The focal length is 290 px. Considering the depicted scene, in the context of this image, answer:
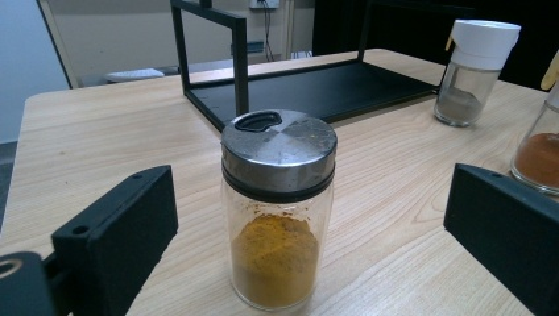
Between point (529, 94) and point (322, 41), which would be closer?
point (529, 94)

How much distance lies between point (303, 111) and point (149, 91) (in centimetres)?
30.6

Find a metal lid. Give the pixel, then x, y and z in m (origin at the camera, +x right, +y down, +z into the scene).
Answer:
[277,148], at (-0.001, -0.006, 0.153)

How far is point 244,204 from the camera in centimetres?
15.8

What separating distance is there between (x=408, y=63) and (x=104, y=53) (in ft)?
4.43

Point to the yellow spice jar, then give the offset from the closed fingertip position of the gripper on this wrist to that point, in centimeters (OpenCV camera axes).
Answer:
(277, 212), offset (-1.1, 2.2, 4.1)

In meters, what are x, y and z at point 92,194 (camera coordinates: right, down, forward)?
(-0.195, 0.037, 0.298)

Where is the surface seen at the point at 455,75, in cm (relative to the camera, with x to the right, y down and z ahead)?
(26.5, -12.5, 42.8)

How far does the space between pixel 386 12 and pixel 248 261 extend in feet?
4.13

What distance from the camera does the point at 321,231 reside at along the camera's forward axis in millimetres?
176

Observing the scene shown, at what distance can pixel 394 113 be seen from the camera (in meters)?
0.49

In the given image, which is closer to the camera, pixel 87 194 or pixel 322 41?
pixel 87 194

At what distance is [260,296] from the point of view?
0.19 metres

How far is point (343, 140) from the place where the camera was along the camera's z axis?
1.339ft

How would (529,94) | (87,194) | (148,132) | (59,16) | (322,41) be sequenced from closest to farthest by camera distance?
1. (87,194)
2. (148,132)
3. (529,94)
4. (59,16)
5. (322,41)

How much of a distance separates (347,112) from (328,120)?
1.53 inches

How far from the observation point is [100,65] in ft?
4.54

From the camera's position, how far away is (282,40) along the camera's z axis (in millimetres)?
1835

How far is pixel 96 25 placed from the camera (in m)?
1.29
